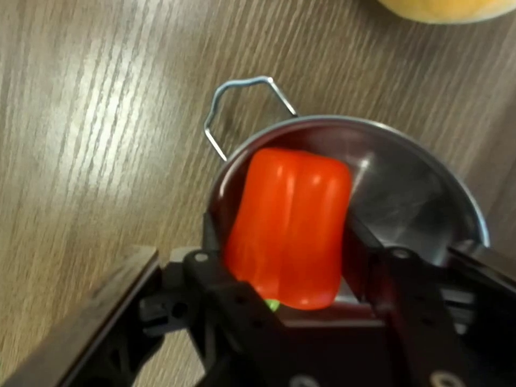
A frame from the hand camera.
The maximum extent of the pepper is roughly 0.06 metres.
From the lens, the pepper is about 0.14 metres away.
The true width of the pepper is 0.04 metres.
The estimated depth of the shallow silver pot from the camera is 0.17 metres.
